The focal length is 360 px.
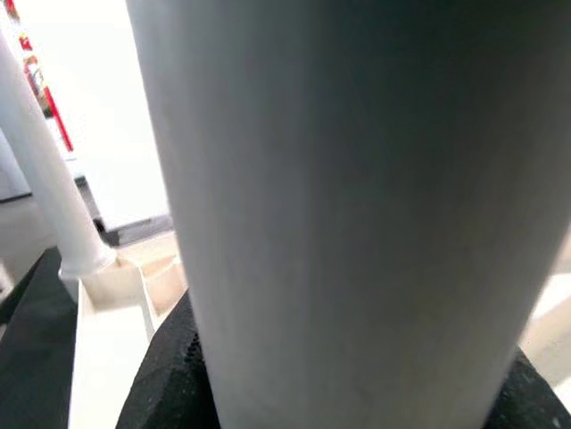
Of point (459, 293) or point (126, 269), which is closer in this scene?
point (459, 293)

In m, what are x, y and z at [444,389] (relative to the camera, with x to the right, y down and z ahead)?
(0.026, 0.029, 0.059)

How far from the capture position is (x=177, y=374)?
64mm

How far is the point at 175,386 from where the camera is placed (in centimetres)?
6.3

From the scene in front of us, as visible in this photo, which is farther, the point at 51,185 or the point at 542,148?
the point at 51,185

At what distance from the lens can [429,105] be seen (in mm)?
41

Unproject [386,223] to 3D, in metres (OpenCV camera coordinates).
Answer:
(0.013, 0.002, 0.046)

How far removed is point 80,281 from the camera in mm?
376

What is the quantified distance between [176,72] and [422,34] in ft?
0.098

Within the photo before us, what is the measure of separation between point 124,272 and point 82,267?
4.4 centimetres

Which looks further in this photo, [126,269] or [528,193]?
[126,269]

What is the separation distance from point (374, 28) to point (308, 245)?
27 millimetres

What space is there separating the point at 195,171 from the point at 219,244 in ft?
0.037

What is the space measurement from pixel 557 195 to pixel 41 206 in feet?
1.409

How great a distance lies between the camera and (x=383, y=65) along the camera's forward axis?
0.040 m

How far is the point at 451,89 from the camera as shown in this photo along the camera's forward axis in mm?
40

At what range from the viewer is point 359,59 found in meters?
0.040

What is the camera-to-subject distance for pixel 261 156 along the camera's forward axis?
0.152 feet

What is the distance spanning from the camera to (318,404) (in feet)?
0.199

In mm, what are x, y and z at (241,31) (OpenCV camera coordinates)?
(-5, -21, 41)

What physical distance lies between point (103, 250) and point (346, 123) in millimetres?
422
